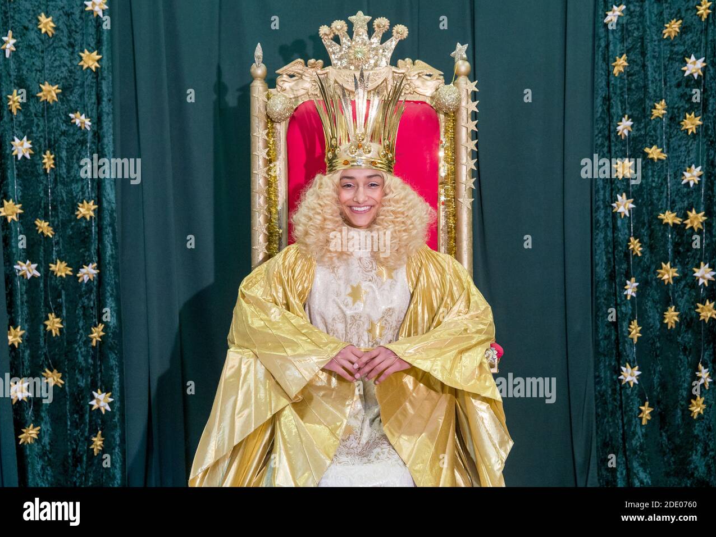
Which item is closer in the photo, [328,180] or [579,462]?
[328,180]

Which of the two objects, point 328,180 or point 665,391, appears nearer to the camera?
point 328,180

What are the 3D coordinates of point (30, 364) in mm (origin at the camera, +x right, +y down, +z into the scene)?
(-1399, 411, 3117)

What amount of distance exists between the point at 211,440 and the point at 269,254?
0.87 m

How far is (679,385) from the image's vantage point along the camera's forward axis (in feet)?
10.5

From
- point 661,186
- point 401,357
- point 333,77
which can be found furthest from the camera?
point 661,186

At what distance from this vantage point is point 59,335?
10.3 ft

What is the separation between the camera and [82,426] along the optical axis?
3142mm

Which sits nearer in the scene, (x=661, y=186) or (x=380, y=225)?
(x=380, y=225)

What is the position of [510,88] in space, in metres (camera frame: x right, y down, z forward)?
(0.69, -0.82, 3.31)

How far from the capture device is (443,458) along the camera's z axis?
7.66 ft

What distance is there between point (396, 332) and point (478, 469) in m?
0.54

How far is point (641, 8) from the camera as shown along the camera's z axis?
10.5ft

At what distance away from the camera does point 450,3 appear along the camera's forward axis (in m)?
3.31

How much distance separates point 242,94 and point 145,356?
49.3 inches

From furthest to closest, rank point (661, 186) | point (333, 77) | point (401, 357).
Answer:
point (661, 186)
point (333, 77)
point (401, 357)

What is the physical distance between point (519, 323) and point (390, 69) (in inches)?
52.3

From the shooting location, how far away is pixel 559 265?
333 cm

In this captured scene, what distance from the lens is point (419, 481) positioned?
2222 mm

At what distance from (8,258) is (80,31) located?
101cm

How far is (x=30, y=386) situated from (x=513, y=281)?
217 centimetres

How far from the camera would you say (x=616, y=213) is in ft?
10.6

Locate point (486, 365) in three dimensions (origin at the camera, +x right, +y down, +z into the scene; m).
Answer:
(0.42, 0.32, 2.39)
